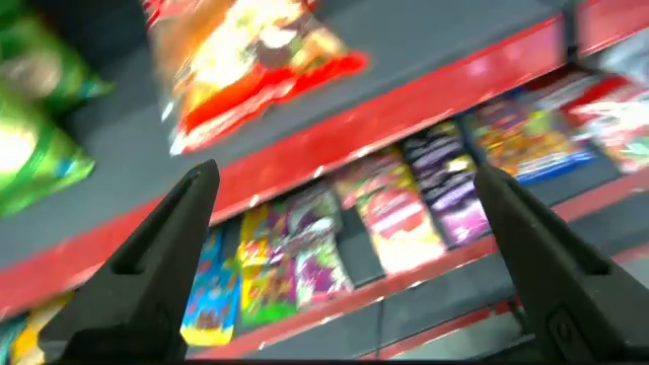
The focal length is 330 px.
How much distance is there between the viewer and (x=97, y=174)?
0.33m

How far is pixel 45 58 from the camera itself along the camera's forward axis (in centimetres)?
39.1

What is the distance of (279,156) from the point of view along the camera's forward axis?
0.27m

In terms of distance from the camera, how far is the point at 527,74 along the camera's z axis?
0.889ft

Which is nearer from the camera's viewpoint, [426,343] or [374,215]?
[374,215]

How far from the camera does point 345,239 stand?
2.161 feet

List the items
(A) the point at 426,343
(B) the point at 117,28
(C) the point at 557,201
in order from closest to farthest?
(B) the point at 117,28 → (C) the point at 557,201 → (A) the point at 426,343

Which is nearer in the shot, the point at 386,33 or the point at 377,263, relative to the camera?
the point at 386,33

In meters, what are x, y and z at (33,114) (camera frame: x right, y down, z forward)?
(-0.296, -0.077, 0.339)

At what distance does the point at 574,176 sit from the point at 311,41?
22.19 inches

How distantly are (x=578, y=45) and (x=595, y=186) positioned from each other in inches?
16.55

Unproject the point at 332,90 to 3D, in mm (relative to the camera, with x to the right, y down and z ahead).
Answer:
(7, -83, 281)

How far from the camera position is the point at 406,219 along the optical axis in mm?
616

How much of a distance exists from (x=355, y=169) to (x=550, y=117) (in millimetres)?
386

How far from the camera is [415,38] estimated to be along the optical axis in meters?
0.29

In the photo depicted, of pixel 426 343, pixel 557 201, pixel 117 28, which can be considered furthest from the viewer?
pixel 426 343

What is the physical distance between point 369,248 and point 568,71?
0.55m

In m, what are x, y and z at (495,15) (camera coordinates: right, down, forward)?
(0.140, -0.143, 0.272)

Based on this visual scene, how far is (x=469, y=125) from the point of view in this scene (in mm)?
667

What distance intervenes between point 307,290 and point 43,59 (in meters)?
0.50

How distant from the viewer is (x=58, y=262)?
0.30m

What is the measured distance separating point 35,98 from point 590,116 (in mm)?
854

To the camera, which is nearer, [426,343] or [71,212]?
[71,212]
